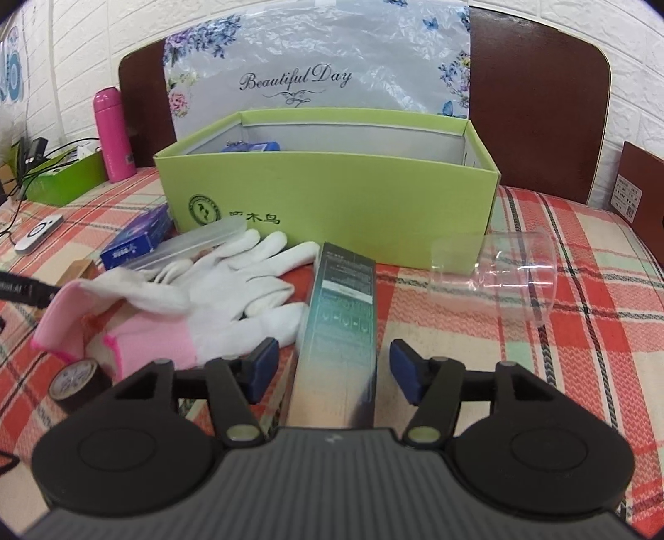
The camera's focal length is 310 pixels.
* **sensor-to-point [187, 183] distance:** 9.2 inches
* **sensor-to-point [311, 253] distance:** 9.2 inches
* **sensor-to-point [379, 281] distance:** 8.8 inches
